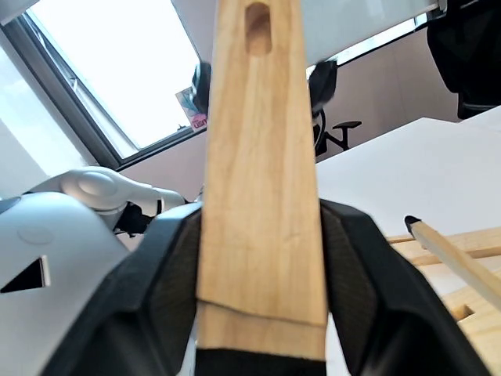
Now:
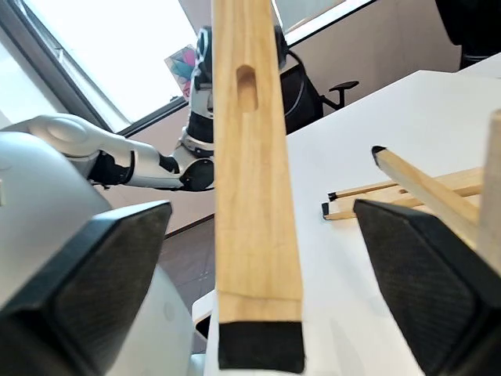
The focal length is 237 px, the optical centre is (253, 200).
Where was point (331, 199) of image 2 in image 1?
hidden
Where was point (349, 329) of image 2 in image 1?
out of view
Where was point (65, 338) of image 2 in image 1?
on the gripper
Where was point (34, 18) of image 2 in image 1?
[53, 48]
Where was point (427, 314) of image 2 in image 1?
on the gripper
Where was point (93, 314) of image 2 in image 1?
on the gripper
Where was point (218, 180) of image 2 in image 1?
moved
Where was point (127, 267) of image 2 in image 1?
on the gripper
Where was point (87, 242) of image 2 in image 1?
on the gripper
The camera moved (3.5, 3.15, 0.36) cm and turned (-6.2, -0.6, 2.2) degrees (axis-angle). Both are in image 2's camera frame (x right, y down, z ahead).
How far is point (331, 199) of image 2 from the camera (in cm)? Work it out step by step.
Same point in image 1: hidden, so can't triangulate
Estimated depth ≈ 41.3 cm
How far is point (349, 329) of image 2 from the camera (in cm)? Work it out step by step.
Same point in image 1: out of view, so can't triangulate
Estimated depth ≈ 26.2 cm
